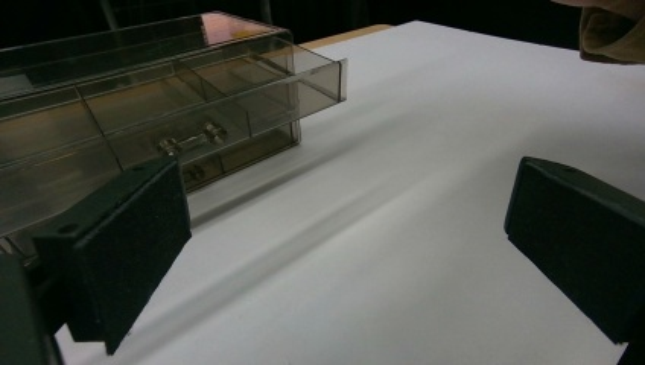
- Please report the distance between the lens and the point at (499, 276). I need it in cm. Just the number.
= 19.6
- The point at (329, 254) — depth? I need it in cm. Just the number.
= 21.5
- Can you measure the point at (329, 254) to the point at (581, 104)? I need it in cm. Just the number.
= 36.1
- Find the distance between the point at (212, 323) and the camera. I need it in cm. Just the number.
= 18.0
